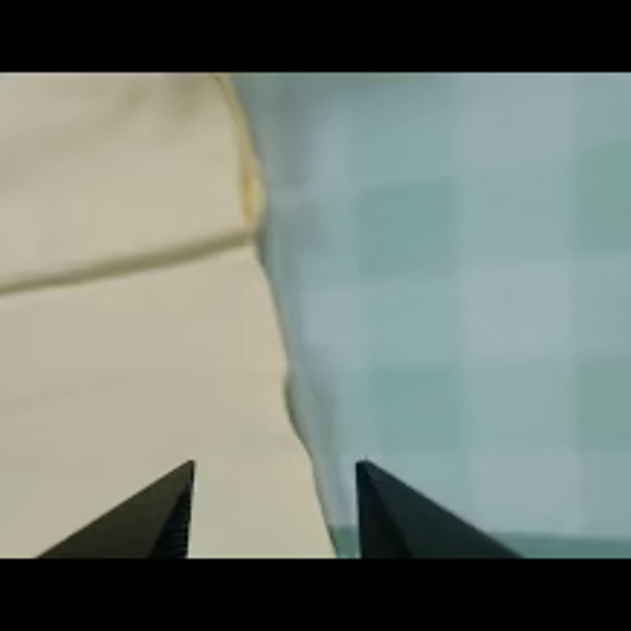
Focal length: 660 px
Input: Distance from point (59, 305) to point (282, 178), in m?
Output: Taking depth into account, point (282, 178) and point (59, 305) are 0.156 m apart.
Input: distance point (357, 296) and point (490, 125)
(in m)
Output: The Euclidean distance from point (357, 296) to point (490, 125) measures 0.086 m.
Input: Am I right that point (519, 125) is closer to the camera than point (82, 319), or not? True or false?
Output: True
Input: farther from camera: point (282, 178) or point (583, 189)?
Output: Given point (282, 178) and point (583, 189), the farther one from the lens is point (282, 178).
